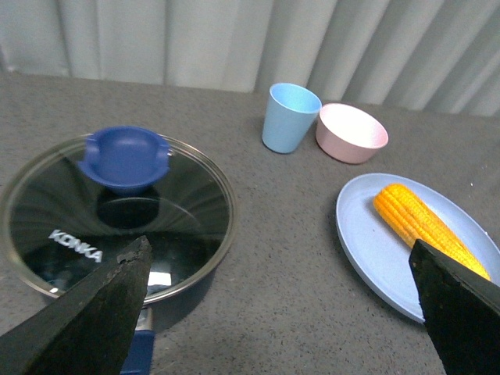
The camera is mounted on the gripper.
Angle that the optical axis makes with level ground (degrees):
42
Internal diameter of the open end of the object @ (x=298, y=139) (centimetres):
7.2
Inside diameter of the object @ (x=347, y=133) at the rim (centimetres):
10.8
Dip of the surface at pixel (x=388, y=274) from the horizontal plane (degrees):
1
